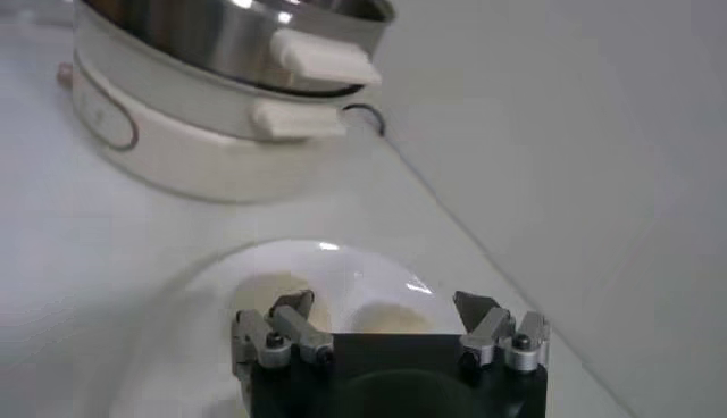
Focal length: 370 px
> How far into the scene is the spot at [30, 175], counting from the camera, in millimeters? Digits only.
293
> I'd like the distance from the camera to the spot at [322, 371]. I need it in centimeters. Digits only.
14.1
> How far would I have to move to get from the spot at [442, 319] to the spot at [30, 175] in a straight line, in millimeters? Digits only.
373
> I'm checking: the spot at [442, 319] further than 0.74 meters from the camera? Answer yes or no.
no
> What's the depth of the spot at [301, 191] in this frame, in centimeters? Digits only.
39.5
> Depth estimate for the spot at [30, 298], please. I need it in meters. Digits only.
0.250
